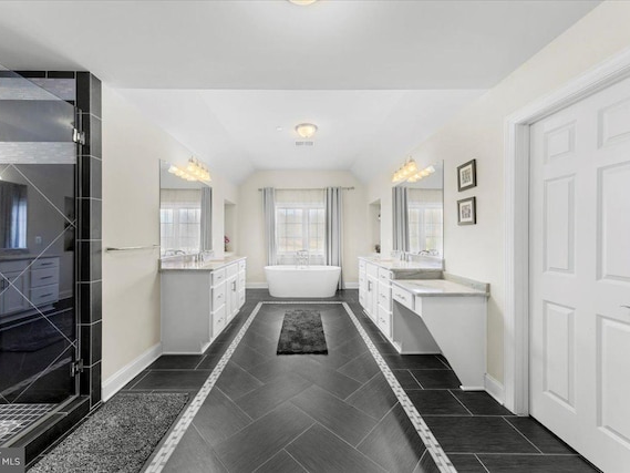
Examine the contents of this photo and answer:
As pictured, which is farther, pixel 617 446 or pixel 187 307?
pixel 187 307

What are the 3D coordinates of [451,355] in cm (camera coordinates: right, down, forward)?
(105, 92, 232)

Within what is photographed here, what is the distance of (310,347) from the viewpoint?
312 cm

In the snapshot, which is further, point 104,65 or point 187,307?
point 187,307

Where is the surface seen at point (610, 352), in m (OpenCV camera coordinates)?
(1.45, 0.57, 1.50)

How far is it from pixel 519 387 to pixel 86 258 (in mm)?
3070

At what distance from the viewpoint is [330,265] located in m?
6.49

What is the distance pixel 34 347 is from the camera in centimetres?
192

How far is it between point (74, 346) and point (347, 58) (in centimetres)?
263

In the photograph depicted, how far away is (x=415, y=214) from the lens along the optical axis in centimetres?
379

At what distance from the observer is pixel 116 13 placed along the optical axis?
1.41 meters

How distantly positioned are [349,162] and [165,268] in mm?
4104

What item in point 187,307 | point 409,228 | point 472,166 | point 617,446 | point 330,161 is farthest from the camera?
point 330,161

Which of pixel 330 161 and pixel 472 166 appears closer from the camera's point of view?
pixel 472 166

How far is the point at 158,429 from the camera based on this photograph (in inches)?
68.5

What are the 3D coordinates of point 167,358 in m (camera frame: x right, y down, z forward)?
(-1.46, 1.20, 2.81)

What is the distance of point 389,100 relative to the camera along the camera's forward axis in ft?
10.5

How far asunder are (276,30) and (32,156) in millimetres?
1797

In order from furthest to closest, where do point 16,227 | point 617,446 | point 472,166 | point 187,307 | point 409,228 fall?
point 409,228, point 187,307, point 472,166, point 16,227, point 617,446

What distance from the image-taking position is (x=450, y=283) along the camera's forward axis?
2.82 m

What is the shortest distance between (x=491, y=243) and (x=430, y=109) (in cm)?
146

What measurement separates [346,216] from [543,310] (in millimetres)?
4867

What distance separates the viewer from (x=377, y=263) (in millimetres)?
3995
